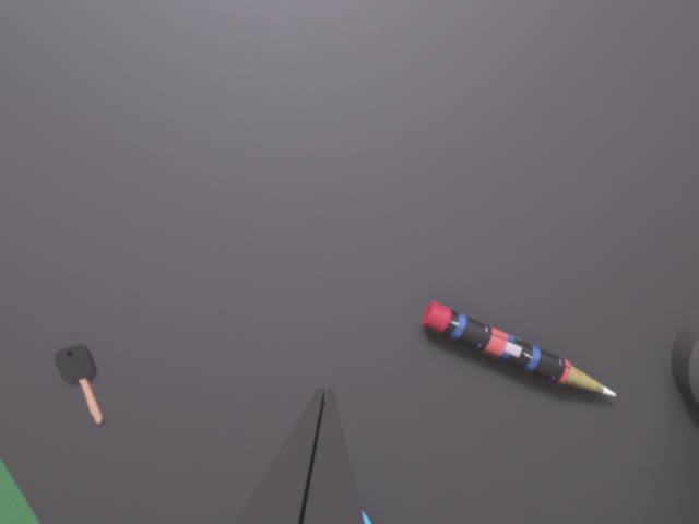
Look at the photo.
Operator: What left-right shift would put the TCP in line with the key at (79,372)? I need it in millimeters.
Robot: Around 180 millimeters left.
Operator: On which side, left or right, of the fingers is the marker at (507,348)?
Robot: Right!
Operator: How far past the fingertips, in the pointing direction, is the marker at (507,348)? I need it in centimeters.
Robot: Approximately 13.4 centimeters.
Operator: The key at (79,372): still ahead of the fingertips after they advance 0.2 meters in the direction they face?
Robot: no
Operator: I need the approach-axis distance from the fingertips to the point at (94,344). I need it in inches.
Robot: Around 5.8 inches forward.
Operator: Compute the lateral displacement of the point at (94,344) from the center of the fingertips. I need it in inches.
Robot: From here, 6.7 inches left.
